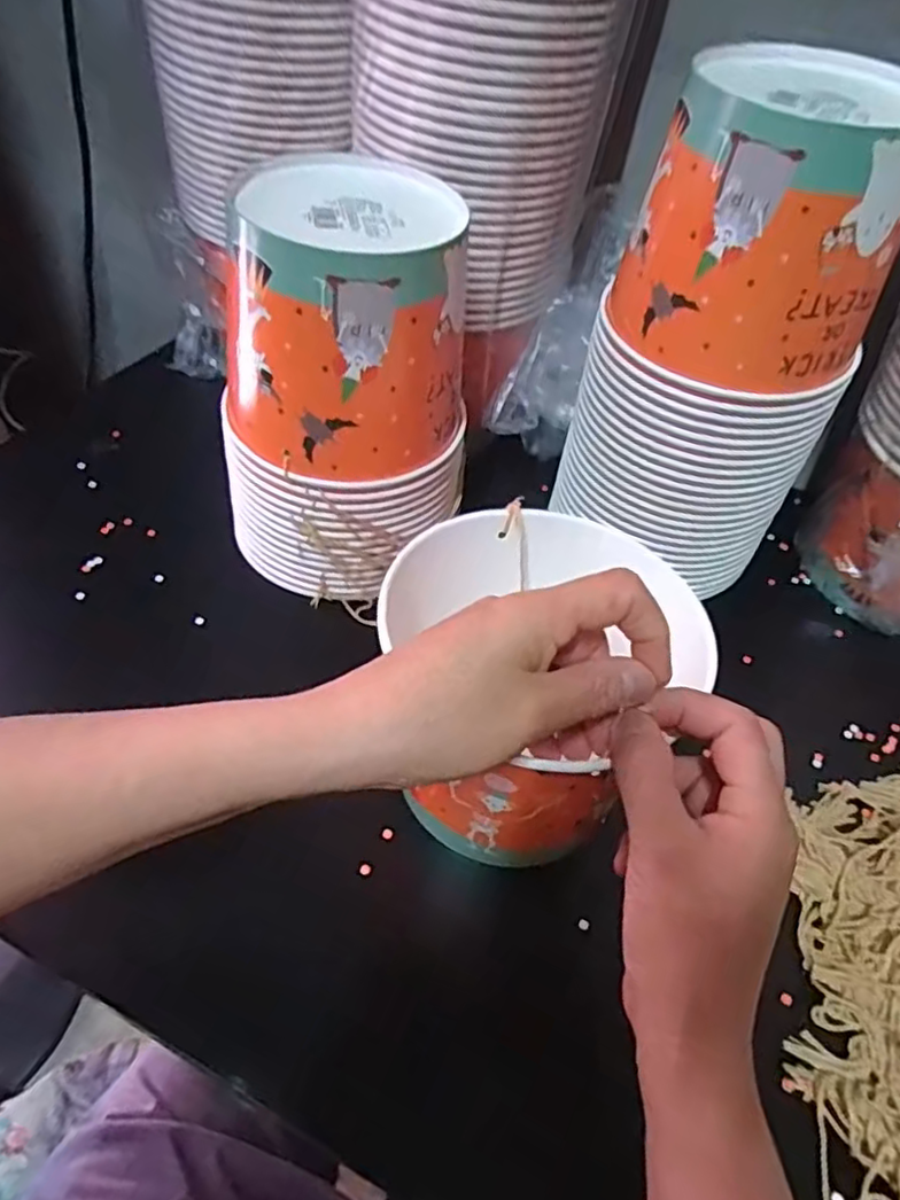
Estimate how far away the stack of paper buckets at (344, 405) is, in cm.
46.4
